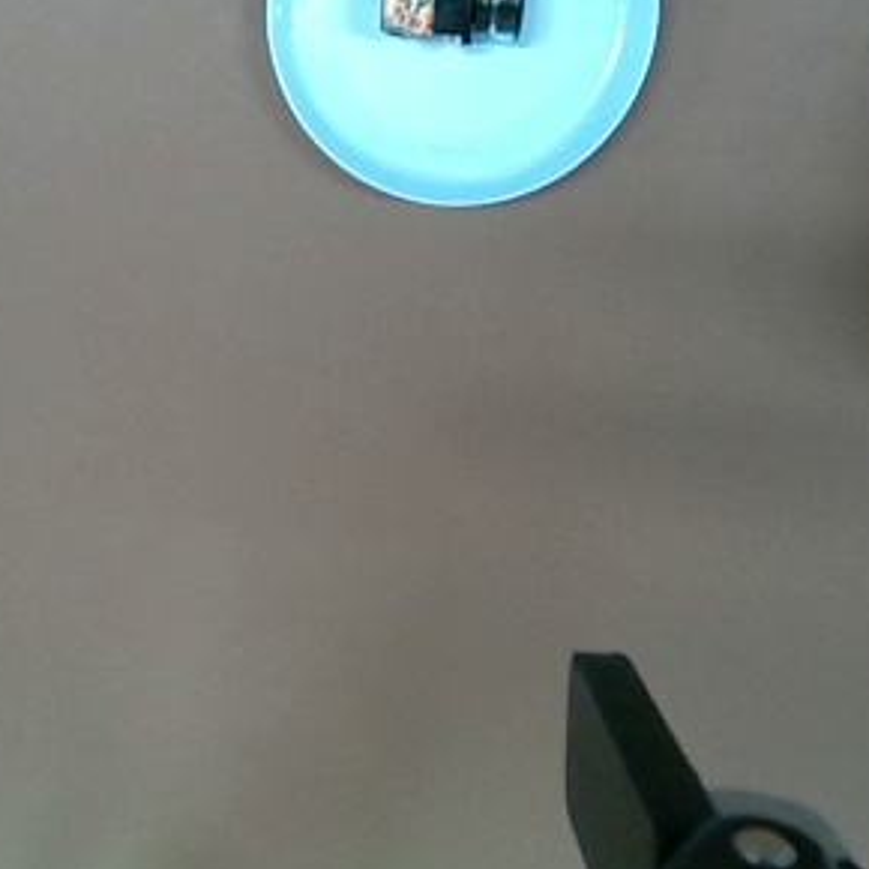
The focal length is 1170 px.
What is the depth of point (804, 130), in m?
0.565
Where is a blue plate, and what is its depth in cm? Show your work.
Pixel: (441, 121)
Opposite edges: (268, 7), (657, 7)
Apparent size = 657 - 268 = 389 px
Real size ≈ 18.5 cm
Depth = focal length · real size / apparent size = 1170 · 18.5 / 389 = 55.6 cm
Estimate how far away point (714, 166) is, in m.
0.573
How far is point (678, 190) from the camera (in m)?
0.577
